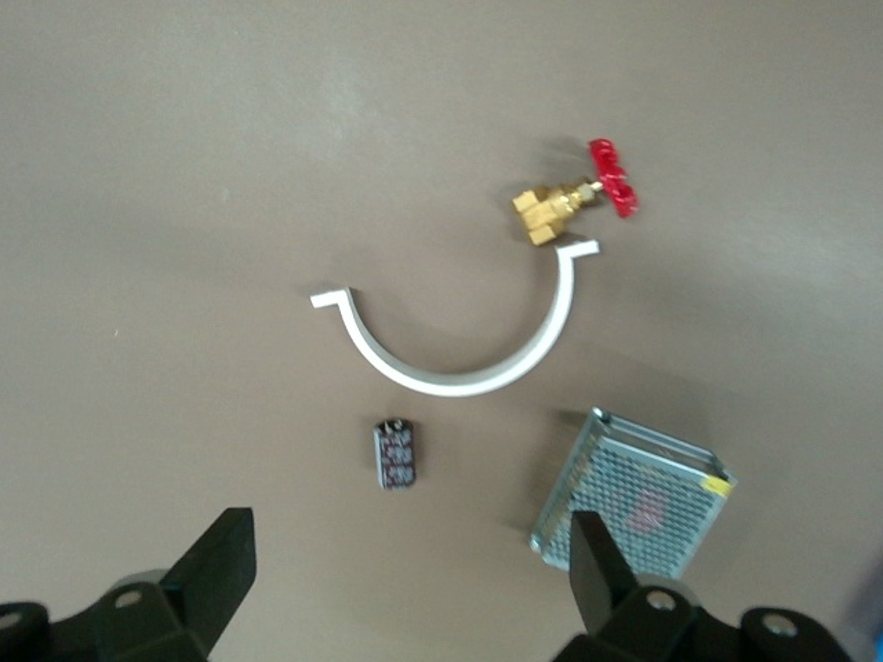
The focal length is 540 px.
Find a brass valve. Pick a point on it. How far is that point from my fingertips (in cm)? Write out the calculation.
Where the fingertips would meet: pixel (412, 538), depth: about 16.4 cm
Brass valve: pixel (544, 207), depth: about 34.4 cm
Ahead = object depth - fingertip depth = 34.4 - 16.4 = 18.0 cm
Right of the fingertips: about 7.4 cm
Down from the fingertips: about -14.6 cm
Total distance = sqrt(ahead^2 + right^2 + down^2) = sqrt(18.0^2 + 7.4^2 + (-14.6)^2) = 24.3 cm
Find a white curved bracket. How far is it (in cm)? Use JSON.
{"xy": [486, 379], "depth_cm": 38.4}
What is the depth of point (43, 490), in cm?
45.7
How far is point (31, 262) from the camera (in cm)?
40.1
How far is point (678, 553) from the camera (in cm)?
39.0
